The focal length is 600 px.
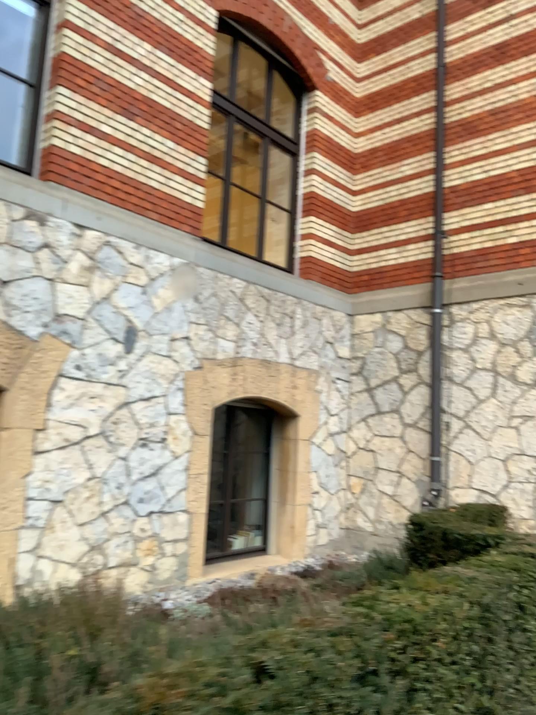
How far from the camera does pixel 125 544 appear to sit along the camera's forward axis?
479 cm

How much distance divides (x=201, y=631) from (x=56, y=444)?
6.27 feet

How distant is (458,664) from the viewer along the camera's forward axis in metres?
2.16

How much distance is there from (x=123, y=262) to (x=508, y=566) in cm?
362

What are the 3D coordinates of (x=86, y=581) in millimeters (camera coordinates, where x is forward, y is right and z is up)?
(4465, -1347, -1726)

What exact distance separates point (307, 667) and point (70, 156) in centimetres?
427

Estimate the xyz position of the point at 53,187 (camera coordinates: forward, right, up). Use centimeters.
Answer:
(456, -163, 124)

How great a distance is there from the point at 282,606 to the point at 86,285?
277cm

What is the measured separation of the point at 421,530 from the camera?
4.01 m

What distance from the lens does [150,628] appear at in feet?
9.86

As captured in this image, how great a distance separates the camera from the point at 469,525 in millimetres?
3928

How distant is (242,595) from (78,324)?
2.31 m

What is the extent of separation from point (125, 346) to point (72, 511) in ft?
4.38

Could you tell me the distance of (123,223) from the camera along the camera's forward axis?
4953mm

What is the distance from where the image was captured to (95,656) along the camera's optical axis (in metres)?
2.48

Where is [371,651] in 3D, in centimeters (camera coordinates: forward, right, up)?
(178, 31, -89)

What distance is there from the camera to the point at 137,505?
4.89 meters

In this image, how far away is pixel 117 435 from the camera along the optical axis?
189 inches
